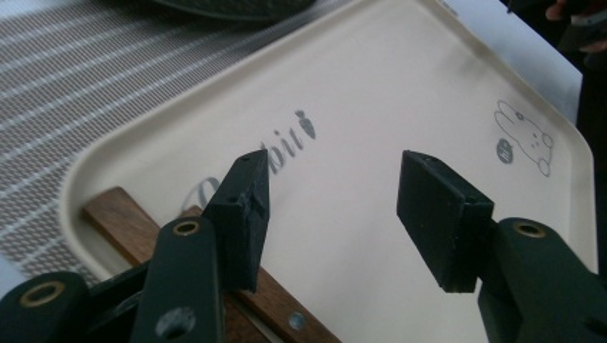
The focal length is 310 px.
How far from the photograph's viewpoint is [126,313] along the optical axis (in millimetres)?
62

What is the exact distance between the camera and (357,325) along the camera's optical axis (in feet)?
0.472

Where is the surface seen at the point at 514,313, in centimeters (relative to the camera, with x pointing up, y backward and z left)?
(-3.0, -6.4, -4.4)

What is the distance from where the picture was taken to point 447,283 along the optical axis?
0.080 m

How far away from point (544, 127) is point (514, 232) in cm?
33.2

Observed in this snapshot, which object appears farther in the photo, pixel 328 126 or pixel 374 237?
pixel 328 126

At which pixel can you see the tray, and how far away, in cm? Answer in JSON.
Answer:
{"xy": [401, 86], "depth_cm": 24.9}

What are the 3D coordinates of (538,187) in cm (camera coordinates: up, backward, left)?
(-1.4, -26.5, -20.3)

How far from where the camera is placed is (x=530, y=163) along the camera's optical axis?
27.7cm

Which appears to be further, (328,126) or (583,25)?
(583,25)

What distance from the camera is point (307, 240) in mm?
153

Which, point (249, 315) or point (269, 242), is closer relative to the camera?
point (249, 315)

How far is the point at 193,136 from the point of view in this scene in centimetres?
15.3

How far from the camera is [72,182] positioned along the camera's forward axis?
4.42 inches

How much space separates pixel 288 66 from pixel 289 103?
0.101ft

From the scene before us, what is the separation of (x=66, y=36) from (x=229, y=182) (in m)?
0.136

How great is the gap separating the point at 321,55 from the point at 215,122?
10.3 centimetres

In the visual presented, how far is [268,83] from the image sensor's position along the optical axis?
0.620 feet
